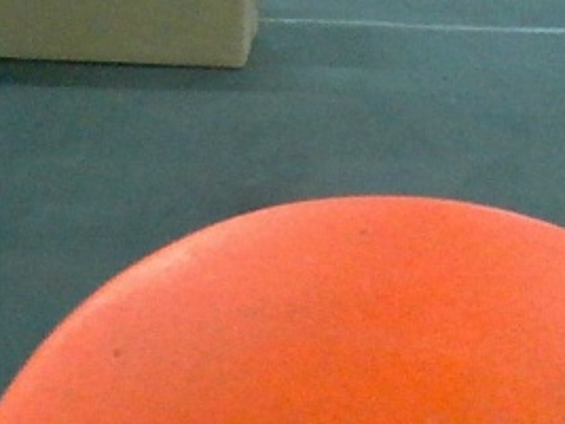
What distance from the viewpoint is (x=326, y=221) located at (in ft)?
0.275

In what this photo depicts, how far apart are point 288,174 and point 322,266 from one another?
0.770 metres

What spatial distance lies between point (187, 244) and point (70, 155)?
820 mm

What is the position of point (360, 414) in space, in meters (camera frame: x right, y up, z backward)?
(0.006, -0.016, -0.066)

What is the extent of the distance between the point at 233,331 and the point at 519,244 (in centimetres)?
2.9

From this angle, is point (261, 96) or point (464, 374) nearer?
point (464, 374)

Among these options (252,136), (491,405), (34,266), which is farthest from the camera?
(252,136)

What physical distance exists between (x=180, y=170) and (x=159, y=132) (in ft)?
0.389

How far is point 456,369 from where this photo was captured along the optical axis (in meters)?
0.069

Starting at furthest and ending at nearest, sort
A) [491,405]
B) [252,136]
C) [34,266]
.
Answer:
[252,136], [34,266], [491,405]

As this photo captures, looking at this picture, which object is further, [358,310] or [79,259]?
[79,259]

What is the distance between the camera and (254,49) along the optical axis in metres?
1.358

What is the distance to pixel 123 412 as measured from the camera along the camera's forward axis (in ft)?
0.221

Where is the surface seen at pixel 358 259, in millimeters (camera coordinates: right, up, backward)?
(7, -4, -79)

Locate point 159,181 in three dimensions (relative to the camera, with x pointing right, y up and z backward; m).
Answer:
(-0.118, 0.028, -0.820)

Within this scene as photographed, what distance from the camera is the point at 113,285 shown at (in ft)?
0.256

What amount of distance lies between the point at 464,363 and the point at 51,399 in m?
0.035

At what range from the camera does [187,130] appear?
3.155ft

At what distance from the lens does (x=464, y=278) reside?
0.077 m

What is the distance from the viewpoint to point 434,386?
68mm

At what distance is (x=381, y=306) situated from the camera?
2.91 inches

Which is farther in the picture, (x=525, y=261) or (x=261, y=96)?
(x=261, y=96)
